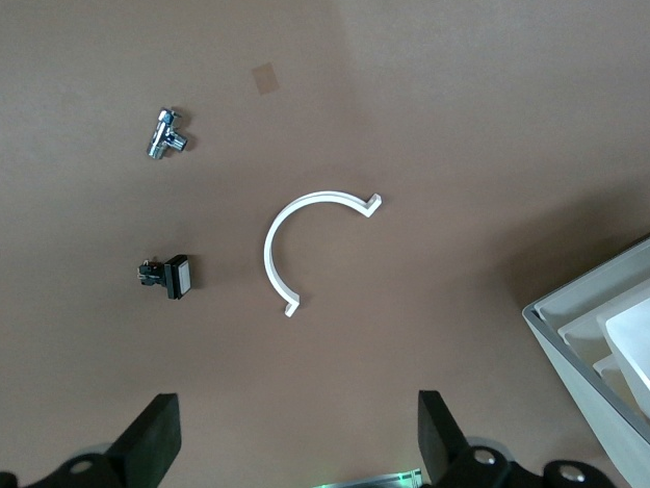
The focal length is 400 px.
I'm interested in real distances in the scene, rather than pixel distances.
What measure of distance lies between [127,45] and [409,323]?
49.4 centimetres

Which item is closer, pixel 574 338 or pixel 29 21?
pixel 29 21

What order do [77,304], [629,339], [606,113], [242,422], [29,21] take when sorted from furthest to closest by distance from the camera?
[242,422]
[77,304]
[606,113]
[29,21]
[629,339]

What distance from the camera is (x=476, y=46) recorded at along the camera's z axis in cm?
45.7

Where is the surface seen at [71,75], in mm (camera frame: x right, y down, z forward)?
(-287, -190, 454)

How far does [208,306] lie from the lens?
557 mm

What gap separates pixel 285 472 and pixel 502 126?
2.036ft

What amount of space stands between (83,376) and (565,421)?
29.74 inches

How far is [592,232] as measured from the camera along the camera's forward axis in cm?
53.8

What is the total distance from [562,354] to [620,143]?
273mm

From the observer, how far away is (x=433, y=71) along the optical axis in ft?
1.525

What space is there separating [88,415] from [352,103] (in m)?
0.597

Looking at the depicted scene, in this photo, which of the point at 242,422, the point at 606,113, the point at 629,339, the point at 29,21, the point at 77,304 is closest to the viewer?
the point at 629,339

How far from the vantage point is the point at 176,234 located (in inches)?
20.49

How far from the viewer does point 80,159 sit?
48.5 centimetres

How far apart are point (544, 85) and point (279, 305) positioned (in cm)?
43.2

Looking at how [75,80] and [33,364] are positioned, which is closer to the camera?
[75,80]

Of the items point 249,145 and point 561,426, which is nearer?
point 249,145

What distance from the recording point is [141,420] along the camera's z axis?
128 mm

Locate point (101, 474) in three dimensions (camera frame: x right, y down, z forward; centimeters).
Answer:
(-5.6, 5.8, 10.0)

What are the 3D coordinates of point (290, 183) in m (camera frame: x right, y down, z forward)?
(-0.043, -0.075, 0.503)

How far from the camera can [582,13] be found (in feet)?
1.475

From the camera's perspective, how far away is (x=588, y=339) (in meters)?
0.486
